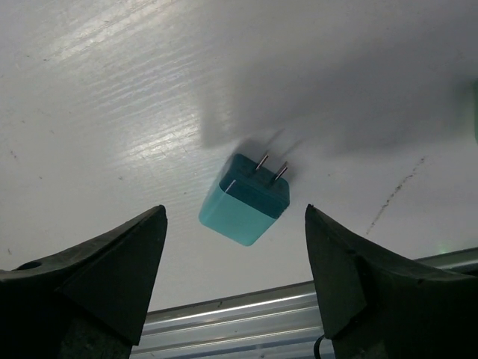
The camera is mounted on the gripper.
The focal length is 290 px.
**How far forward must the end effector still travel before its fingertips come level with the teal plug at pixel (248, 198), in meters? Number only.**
0.016

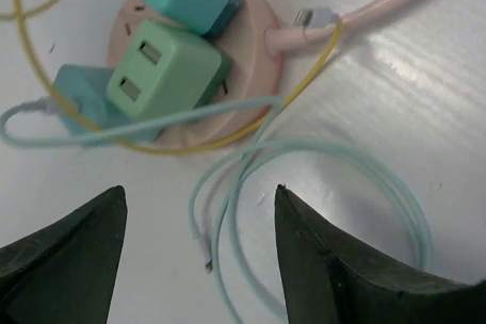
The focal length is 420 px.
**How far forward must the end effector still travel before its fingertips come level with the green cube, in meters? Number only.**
0.050

